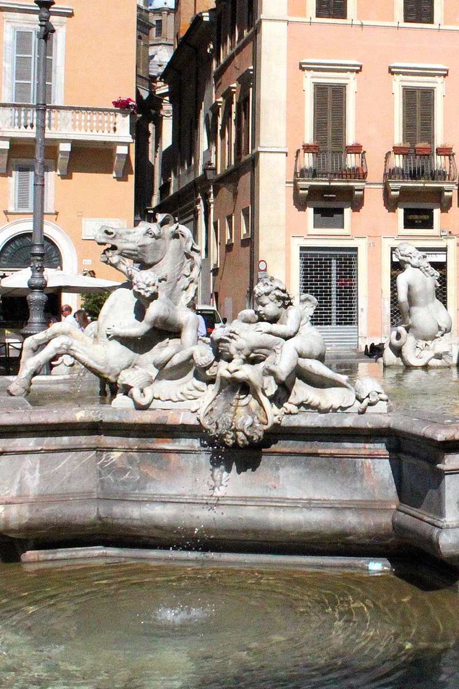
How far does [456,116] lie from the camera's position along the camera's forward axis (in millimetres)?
26359

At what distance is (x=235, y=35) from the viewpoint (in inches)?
1125

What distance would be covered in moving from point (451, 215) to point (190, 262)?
2141cm

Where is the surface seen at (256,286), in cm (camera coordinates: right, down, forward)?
(13, -29, 456)

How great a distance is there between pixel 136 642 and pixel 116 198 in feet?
64.5

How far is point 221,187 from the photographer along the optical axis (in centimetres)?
3045

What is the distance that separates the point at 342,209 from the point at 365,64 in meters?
4.26

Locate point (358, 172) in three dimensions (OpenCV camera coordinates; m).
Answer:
(3.53, -4.69, 25.06)

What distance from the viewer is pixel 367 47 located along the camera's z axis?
85.3 ft

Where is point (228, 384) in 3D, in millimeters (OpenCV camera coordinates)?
(-4, 183, 4160)

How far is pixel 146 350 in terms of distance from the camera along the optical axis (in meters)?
5.04

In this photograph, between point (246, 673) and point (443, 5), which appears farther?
point (443, 5)

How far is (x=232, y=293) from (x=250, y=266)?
2149 mm

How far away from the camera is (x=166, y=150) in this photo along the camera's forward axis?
4256cm

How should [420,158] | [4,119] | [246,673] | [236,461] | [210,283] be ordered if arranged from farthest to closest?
[210,283] > [420,158] > [4,119] > [236,461] > [246,673]

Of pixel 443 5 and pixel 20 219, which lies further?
pixel 443 5

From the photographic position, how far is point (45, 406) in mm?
4648

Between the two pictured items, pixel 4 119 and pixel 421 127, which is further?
pixel 421 127

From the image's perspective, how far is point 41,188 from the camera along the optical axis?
12188 mm

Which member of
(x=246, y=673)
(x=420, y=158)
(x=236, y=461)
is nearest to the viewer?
(x=246, y=673)

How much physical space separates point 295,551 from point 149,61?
50542mm

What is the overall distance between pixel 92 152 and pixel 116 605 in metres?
19.4

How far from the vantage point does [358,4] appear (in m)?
25.9
